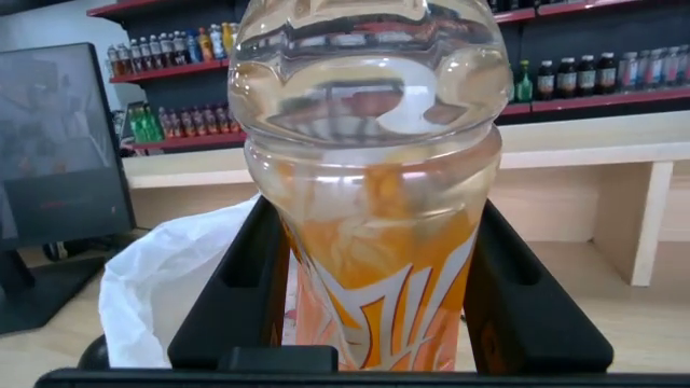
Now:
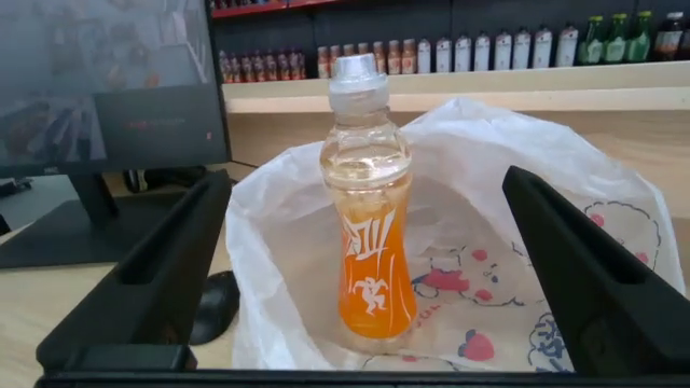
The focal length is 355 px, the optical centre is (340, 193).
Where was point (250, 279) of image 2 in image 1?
[115, 332]
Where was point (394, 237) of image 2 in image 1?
hidden
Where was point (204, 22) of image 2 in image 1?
[103, 117]
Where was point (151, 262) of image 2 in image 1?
on the gripper
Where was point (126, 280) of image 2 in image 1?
on the gripper
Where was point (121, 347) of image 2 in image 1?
on the gripper
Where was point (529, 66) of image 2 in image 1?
hidden
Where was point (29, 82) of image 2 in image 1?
out of view
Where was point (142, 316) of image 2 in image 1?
on the gripper
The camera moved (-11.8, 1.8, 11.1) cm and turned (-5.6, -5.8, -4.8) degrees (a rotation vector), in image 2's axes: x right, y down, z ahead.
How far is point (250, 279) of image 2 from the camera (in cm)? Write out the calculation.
In image 1: (115, 332)
Lens distortion: small
Corrected for the turn = (115, 332) rotated by (5.6, 5.8, 4.8) degrees = (160, 271)
Shift in x = 160 - 250 = -90 px
Pixels from centre = 160 - 340 = -180 px
Depth = (focal length * move right - pixels from centre * move ahead) / shift = (355 * (-11.8) - (-180) * 11.1) / (-90) = (-4189 - (-1998)) / (-90) = -2191 / (-90) = 24.3 cm
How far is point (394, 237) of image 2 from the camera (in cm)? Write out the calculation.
In image 1: hidden, so can't triangulate
Depth ~ 25.8 cm
